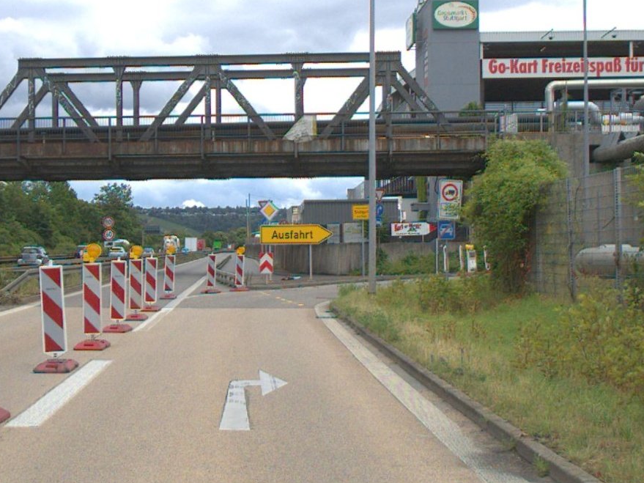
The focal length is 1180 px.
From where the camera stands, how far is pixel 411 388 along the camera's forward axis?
13.4 meters

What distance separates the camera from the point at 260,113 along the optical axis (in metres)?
65.6

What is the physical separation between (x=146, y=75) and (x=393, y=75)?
48.7ft

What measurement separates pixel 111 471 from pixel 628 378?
548 centimetres

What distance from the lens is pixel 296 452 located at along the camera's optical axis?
9.06 metres

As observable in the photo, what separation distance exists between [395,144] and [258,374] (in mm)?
48930

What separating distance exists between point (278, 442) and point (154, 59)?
190ft

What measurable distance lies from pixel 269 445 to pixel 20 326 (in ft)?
48.3

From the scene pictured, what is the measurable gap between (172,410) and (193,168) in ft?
180

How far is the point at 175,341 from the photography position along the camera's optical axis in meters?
19.7

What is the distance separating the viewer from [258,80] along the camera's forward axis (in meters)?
71.1

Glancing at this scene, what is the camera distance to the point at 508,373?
13.3m

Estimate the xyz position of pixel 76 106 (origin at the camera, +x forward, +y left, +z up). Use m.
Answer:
(71.35, 14.93, 7.82)

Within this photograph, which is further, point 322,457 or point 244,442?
point 244,442

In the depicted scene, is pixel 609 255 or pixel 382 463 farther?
pixel 609 255

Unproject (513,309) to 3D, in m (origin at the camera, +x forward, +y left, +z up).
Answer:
(24.80, -3.97, -1.35)

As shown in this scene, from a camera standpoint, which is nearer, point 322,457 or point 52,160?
point 322,457

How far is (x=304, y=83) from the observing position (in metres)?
71.2

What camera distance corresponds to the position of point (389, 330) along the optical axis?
1952cm

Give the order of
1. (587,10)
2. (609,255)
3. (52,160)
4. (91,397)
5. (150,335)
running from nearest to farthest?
(91,397) → (150,335) → (609,255) → (587,10) → (52,160)

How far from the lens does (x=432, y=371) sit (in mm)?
14101

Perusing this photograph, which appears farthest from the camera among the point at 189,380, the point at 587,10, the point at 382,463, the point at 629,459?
the point at 587,10

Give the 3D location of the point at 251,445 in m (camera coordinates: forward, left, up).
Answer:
(9.36, 0.56, -1.54)
